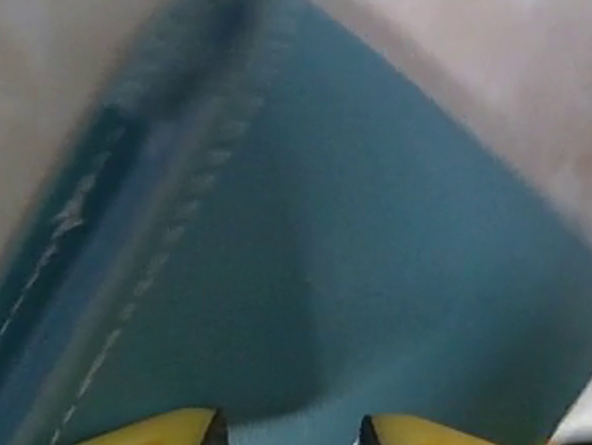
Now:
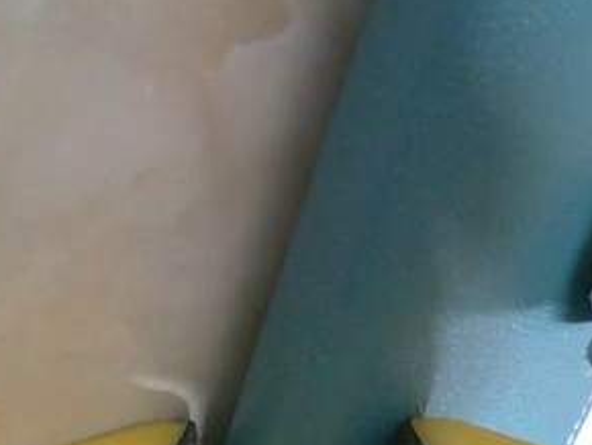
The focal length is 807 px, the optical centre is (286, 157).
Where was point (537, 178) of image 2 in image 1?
[423, 325]
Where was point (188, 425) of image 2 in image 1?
on the gripper
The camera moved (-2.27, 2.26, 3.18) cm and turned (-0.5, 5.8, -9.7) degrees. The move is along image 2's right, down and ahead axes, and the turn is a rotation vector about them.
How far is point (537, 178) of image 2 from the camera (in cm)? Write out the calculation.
Same point in image 1: (423, 325)
Lens distortion: small
Without the rotation = (423, 325) rotated by (0.5, -5.8, 9.7) degrees = (311, 330)
Disparity in x = 311 - 537 = -226 px
Pixels from centre = 311 - 286 = 25 px
Depth = (focal length × move right - pixels from centre × move ahead) / disparity = (807 × (-2.27) - 25 × 3.18) / (-226) = (-1831.89 - 79.5) / (-226) = -1911.39 / (-226) = 8.5 cm
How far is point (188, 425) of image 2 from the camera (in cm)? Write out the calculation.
Same point in image 1: it moves with the camera, so can't triangulate
Depth by eye ≈ 8.7 cm
